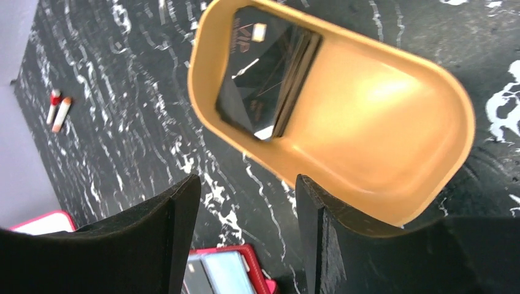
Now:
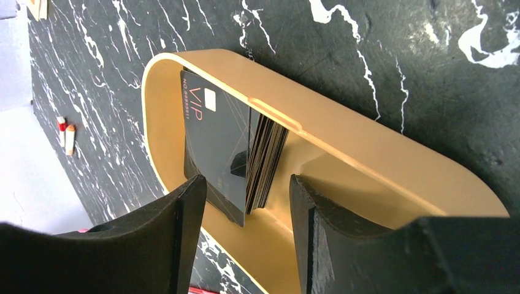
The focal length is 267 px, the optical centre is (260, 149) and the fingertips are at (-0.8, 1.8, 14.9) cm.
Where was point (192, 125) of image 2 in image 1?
[235, 58]
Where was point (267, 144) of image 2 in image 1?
[297, 72]
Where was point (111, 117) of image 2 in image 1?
[124, 83]
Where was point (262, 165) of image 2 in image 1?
[290, 90]
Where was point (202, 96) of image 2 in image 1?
[251, 30]
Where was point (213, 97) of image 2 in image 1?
[262, 29]
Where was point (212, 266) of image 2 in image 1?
[213, 218]
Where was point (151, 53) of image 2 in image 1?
[189, 15]
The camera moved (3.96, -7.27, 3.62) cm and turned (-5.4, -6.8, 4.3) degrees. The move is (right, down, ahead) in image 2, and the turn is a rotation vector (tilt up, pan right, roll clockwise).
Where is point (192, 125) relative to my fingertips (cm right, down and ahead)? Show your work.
Same point in image 1: (235, 58)
Lens distortion: small
With the camera's turn undone = (235, 58) rotated by (5.4, 6.8, -4.3) degrees = (258, 31)
Parallax in y = 31 - 125 = -94 px
Pixels from centre = 31 - 149 = -118 px
Depth = (focal length · move down - pixels from centre · move ahead) / parallax = (267 · (-7.27) - (-118) · 3.62) / (-94) = (-1941.09 - (-427.16)) / (-94) = -1513.93 / (-94) = 16.1 cm
Right of the camera = (x - centre x) · depth / focal length = (192 - 260) · 16.1 / 267 = -4.1 cm
Down from the camera = (y - centre y) · depth / focal length = (125 - 149) · 16.1 / 267 = -1.4 cm
From the fingertips = (right, down, depth) - fingertips = (-4.1, -1.4, 16.1) - (-0.8, 1.8, 14.9) = (-3.3, -3.2, 1.2) cm
Is that point where the fingertips would close? no
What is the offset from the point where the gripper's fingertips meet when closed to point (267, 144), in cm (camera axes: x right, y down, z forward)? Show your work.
Same point in image 1: (297, 72)
Lens distortion: small
With the camera's turn undone = (297, 72) rotated by (5.4, 6.8, -4.3) degrees = (325, 38)
Parallax in y = 38 - 144 = -106 px
Pixels from centre = 38 - 149 = -111 px
Depth = (focal length · move down - pixels from centre · move ahead) / parallax = (267 · (-7.27) - (-111) · 3.62) / (-106) = (-1941.09 - (-401.82)) / (-106) = -1539.27 / (-106) = 14.5 cm
Right of the camera = (x - centre x) · depth / focal length = (267 - 260) · 14.5 / 267 = 0.4 cm
Down from the camera = (y - centre y) · depth / focal length = (144 - 149) · 14.5 / 267 = -0.3 cm
From the fingertips = (right, down, depth) - fingertips = (0.4, -0.3, 14.5) - (-0.8, 1.8, 14.9) = (1.2, -2.1, -0.4) cm
Is that point where the fingertips would close? maybe
